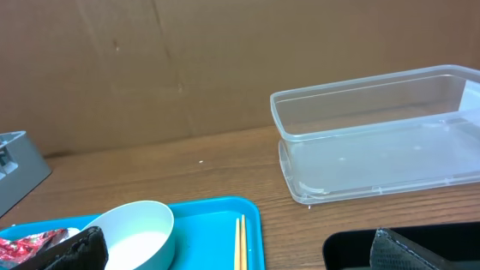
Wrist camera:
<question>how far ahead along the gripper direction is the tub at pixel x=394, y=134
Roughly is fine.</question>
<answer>Approx. 23cm</answer>
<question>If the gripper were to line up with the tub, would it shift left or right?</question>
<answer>Right</answer>
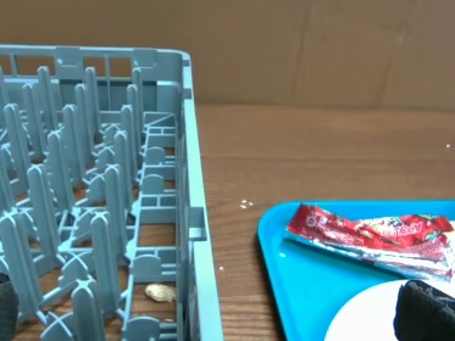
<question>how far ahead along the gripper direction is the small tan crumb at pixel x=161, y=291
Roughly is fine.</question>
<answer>Approx. 14cm</answer>
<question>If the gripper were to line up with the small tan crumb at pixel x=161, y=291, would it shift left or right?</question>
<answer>Left</answer>
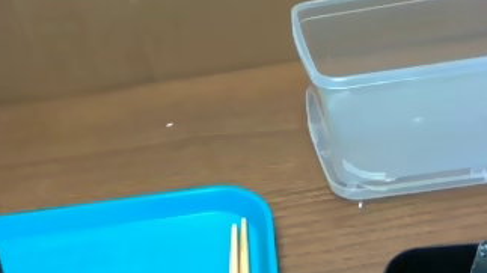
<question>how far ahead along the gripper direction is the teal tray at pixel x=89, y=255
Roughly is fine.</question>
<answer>Approx. 21cm</answer>
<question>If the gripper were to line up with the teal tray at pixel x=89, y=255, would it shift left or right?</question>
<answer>Left</answer>
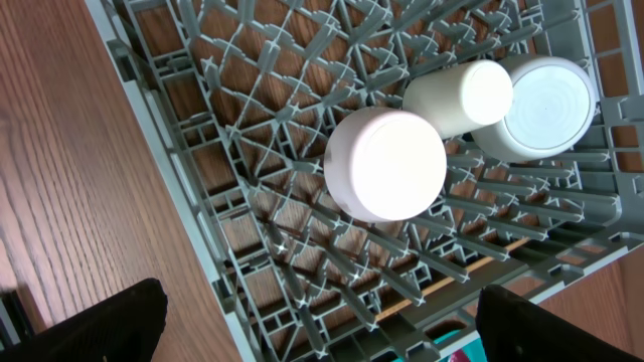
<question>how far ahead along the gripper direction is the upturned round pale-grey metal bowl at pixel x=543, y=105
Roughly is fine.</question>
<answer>Approx. 25cm</answer>
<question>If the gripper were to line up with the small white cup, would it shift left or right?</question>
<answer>Right</answer>
